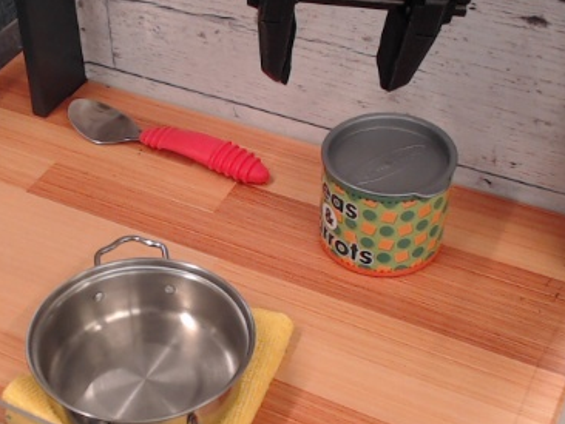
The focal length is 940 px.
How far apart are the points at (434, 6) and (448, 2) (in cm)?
0.6
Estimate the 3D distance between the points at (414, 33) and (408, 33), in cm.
0.3
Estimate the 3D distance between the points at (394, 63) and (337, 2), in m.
0.042
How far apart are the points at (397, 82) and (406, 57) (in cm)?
1.5
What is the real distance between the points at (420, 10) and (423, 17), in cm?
0.4
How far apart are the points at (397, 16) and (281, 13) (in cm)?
6.1
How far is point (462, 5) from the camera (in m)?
0.403
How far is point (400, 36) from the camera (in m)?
0.415
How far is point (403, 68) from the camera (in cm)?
42.0
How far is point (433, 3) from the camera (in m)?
0.392
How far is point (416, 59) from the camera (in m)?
0.415
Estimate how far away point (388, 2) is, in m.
0.402
